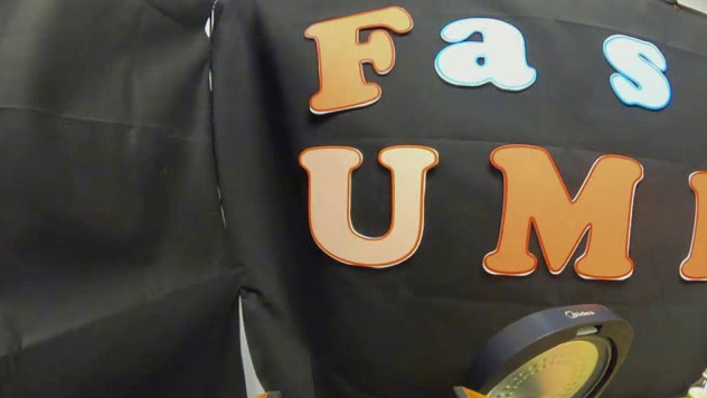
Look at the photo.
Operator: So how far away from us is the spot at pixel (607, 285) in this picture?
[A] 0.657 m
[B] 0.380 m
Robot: A
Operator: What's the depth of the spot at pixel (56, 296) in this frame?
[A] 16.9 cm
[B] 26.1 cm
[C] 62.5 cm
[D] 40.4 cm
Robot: D
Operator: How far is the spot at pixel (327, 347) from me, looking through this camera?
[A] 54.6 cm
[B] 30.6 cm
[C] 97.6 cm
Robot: C
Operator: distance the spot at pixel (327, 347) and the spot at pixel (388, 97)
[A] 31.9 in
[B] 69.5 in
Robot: A
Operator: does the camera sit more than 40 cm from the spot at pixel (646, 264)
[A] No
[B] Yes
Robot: B
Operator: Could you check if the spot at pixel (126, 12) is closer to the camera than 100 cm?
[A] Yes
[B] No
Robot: A
